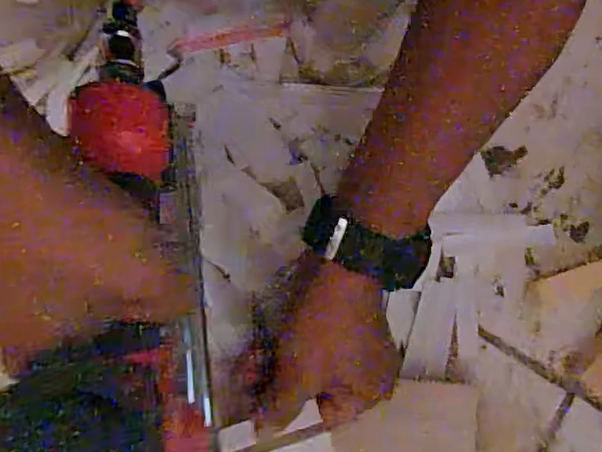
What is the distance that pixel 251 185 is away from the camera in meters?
0.435

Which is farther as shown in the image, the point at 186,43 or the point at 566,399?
the point at 186,43

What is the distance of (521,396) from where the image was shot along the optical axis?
0.398m

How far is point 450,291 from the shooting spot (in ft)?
1.368

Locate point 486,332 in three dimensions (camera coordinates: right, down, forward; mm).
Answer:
(128, 72, 411)

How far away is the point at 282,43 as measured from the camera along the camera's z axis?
44.7cm

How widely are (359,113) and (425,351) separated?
16.8cm

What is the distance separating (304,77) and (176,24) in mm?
98

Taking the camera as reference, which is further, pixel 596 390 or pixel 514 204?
pixel 514 204

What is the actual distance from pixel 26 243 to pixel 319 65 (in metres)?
0.242

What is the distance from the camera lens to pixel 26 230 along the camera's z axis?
10.65 inches

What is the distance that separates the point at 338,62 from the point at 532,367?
9.76 inches

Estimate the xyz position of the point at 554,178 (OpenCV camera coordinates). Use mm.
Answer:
(182, -34, 422)

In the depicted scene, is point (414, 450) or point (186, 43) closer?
point (414, 450)

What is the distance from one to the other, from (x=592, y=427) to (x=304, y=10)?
34.0cm

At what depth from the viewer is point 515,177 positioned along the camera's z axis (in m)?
0.429

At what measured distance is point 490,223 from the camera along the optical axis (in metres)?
0.425

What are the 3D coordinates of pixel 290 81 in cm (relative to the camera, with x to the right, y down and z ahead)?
(-0.5, -10.4, 44.8)

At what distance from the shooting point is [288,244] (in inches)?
16.49

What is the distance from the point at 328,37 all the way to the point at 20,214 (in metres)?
0.246

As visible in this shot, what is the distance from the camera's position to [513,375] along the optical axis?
0.402 metres
